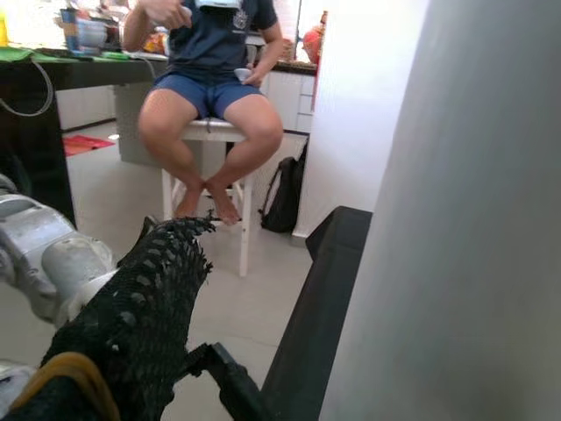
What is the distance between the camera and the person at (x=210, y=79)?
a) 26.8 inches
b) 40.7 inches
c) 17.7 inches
b) 40.7 inches
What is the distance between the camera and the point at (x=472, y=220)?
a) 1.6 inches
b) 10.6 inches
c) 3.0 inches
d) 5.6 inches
c) 3.0 inches
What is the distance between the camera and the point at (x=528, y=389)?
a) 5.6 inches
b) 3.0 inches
b) 3.0 inches
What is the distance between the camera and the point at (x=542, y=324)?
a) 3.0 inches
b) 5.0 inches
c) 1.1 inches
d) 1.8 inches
a) 3.0 inches
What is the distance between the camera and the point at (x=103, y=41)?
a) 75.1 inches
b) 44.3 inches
b) 44.3 inches
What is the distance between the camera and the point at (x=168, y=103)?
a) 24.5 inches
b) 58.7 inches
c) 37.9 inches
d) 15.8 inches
c) 37.9 inches
